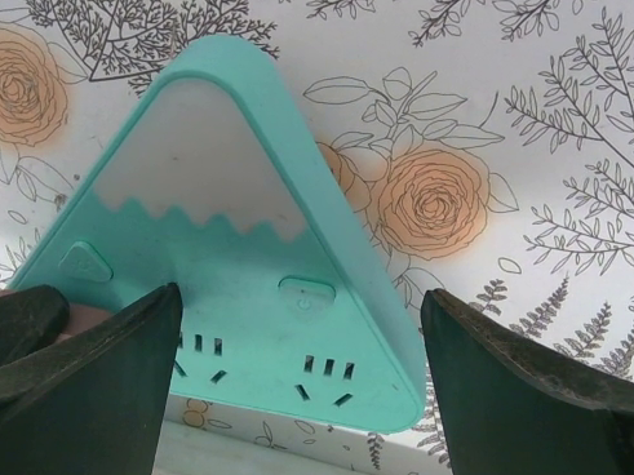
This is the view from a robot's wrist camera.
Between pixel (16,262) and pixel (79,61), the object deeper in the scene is pixel (16,262).
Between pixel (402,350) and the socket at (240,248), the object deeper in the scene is pixel (402,350).
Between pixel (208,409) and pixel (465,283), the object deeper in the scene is pixel (208,409).
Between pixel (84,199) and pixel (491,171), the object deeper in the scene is pixel (491,171).
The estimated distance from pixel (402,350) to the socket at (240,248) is 6 centimeters.
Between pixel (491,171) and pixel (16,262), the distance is 18 centimeters.
